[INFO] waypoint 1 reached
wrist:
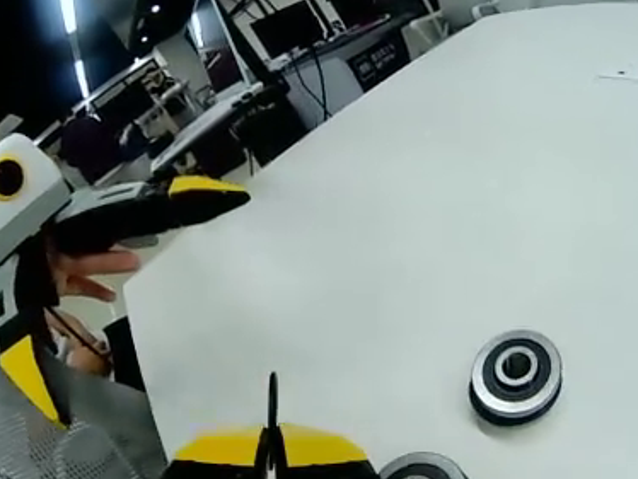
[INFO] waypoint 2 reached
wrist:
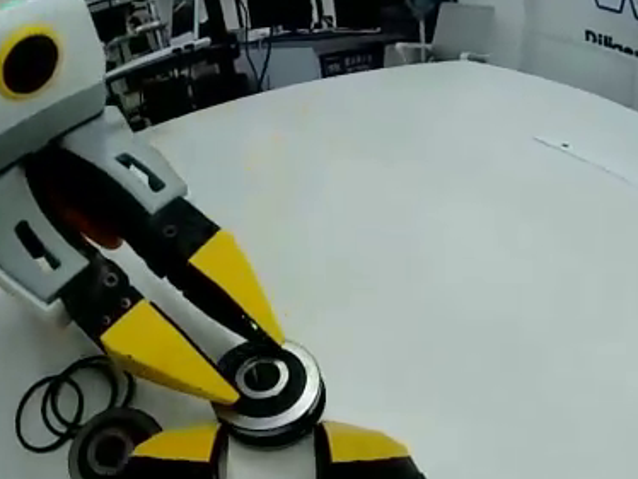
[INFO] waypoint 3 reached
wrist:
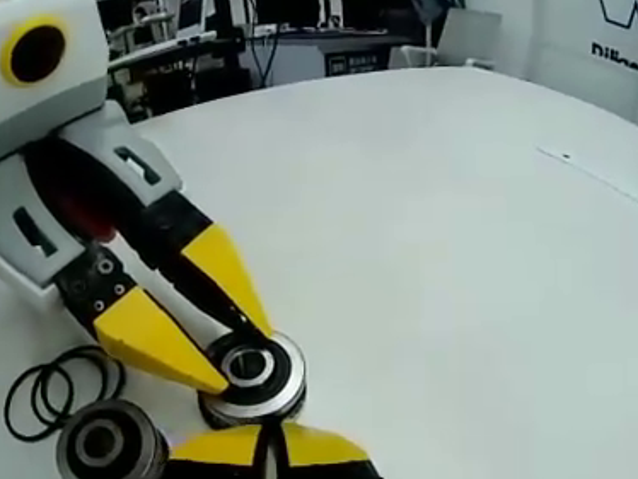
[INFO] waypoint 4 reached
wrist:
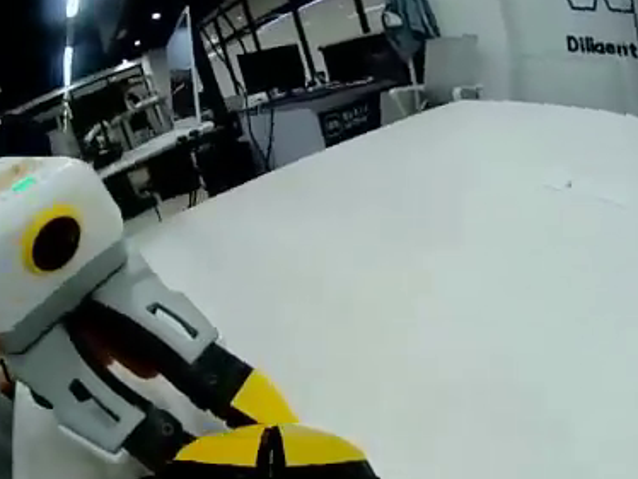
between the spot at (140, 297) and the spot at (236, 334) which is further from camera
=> the spot at (236, 334)
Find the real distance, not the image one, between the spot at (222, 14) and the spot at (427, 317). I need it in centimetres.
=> 511.7 cm
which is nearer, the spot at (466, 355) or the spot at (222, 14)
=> the spot at (466, 355)
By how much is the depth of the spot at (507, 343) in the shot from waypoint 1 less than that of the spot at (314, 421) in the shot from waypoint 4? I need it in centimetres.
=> 3.9 cm
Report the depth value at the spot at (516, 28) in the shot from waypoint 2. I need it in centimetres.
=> 164.0 cm
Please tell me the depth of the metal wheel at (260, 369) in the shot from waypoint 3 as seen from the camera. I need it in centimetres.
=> 12.3 cm
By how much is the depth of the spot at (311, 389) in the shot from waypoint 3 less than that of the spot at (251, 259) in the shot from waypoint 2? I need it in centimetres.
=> 7.3 cm
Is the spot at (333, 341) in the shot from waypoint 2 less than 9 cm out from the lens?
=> nope
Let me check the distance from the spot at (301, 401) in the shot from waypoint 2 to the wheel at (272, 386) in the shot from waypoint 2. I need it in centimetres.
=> 1.2 cm
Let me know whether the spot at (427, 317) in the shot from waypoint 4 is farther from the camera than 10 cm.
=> yep
